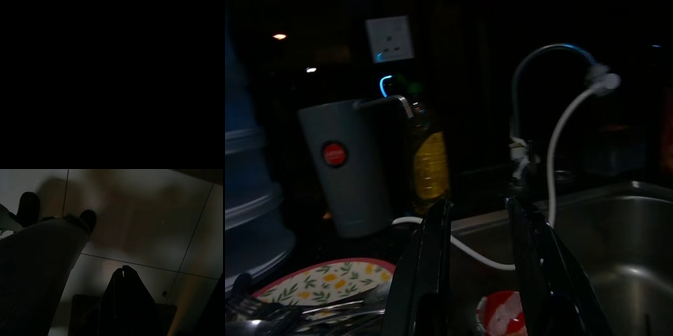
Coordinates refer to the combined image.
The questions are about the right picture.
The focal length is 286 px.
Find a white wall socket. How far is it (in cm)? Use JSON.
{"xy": [390, 38], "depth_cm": 55.3}
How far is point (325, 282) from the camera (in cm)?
35.8
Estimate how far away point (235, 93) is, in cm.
45.6
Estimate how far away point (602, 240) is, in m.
0.63
